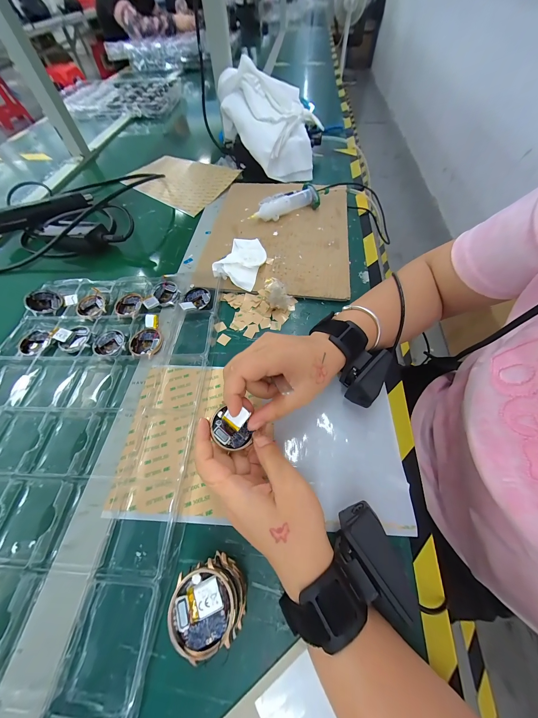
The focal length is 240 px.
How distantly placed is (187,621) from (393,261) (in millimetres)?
1806

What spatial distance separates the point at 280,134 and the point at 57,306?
1.780 feet

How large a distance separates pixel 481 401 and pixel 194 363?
0.303 meters

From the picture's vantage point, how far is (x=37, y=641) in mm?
193

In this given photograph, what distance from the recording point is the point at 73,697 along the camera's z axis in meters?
0.171

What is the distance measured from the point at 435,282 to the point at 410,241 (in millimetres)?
1556

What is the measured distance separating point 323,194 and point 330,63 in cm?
128.2

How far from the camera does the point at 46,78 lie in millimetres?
560

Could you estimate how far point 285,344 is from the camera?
21.2cm

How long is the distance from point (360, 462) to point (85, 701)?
0.899 feet

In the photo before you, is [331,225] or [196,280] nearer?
[196,280]

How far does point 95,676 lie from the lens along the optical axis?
0.180 m

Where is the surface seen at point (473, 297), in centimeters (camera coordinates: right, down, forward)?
(23.8, -7.2, 28.0)

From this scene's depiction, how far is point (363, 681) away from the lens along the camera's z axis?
0.155 m

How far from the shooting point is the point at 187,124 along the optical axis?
6.064ft

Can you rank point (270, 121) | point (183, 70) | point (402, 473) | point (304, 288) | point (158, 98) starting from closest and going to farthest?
point (402, 473)
point (304, 288)
point (270, 121)
point (158, 98)
point (183, 70)

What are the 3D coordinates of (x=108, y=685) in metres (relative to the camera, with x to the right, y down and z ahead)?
(-0.119, 0.240, 0.177)

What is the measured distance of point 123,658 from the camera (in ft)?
0.610

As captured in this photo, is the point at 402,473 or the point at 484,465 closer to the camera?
the point at 484,465

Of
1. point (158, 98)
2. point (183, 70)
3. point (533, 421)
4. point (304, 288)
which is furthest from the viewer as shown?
point (183, 70)

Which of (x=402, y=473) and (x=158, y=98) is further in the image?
(x=158, y=98)

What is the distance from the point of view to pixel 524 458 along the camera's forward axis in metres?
0.181

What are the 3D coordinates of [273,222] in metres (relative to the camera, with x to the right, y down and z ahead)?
(0.009, -0.258, 0.456)
